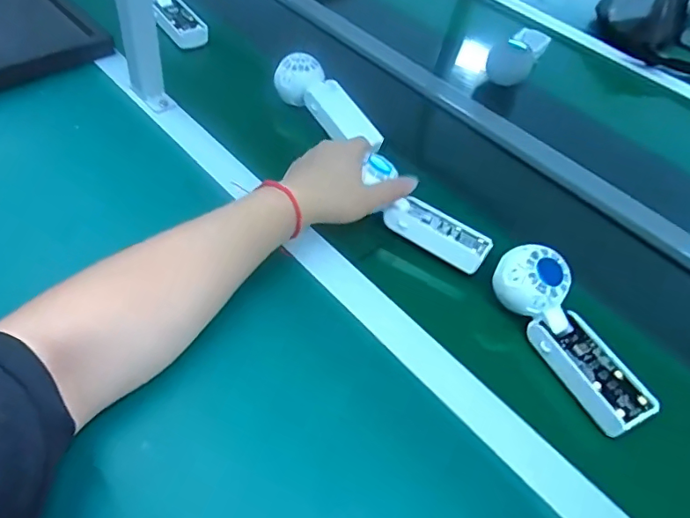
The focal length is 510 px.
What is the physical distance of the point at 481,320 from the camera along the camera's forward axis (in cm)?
52.6

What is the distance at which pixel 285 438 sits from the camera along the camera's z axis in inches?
16.13

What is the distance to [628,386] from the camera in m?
0.45

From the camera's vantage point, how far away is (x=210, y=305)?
0.42 metres

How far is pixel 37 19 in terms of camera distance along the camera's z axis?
2.302ft

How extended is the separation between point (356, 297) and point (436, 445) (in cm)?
14.0

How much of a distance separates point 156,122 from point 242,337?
0.989ft

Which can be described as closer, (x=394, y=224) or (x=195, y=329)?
(x=195, y=329)

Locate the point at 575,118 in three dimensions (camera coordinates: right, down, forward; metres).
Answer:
(0.413, -0.254, 0.948)

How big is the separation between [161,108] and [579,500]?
1.888 ft

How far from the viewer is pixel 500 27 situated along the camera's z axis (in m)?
0.94

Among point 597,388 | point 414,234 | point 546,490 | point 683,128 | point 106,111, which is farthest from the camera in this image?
point 683,128

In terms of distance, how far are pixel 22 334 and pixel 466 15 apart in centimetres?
95.3

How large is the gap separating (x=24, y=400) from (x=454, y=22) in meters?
1.03

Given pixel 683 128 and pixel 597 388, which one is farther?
pixel 683 128

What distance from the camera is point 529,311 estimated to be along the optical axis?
461mm

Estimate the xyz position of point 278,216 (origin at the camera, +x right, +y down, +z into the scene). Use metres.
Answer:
(-0.059, -0.037, 0.440)

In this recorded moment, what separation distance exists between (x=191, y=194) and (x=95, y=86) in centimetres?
19.0

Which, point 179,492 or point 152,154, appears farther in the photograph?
point 152,154

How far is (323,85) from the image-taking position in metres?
0.62

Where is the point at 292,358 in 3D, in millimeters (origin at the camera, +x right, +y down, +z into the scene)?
(-45, 85, 431)

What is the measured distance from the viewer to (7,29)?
0.68m

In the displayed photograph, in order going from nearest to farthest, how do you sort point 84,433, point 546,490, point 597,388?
1. point 84,433
2. point 546,490
3. point 597,388
